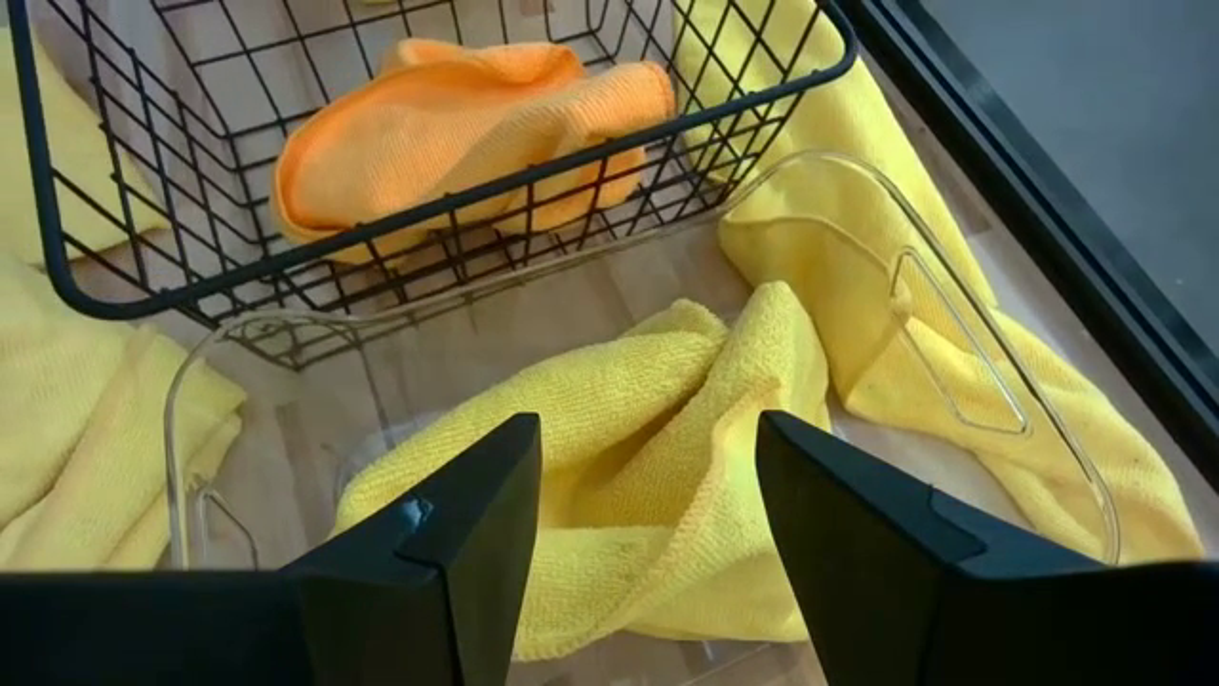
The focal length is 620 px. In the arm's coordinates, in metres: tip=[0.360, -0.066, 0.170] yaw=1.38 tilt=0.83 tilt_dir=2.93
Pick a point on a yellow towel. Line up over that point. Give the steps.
Yellow towel: at (629, 458)
Spot straight below the gripper: (635, 535)
Error right in the image ≈ -0.001 m
Error up in the image ≈ 0.029 m
Image right, in the arm's axes = (cos(yaw), sin(yaw)) = (cos(1.38), sin(1.38)) = (0.190, 0.982)
Image up, in the arm's axes = (-sin(yaw), cos(yaw)) = (-0.982, 0.190)
Move = error right × image right + error up × image up = -0.001 × (0.190, 0.982) + 0.029 × (-0.982, 0.190) = (-0.029, 0.005) m
New position = tip + move = (0.360, -0.066) + (-0.029, 0.005) = (0.331, -0.061) m
Distance to move = √((-0.029)² + 0.005²) = 0.029 m
Lined up before moving (within 0.02 m)? 0.029 ≥ 0.02, so no
